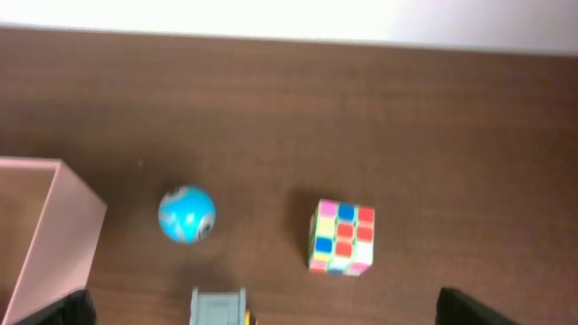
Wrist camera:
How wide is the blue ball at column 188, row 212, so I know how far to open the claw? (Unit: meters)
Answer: 0.057 m
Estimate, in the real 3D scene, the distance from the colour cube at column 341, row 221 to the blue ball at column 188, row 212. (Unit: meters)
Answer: 0.152 m
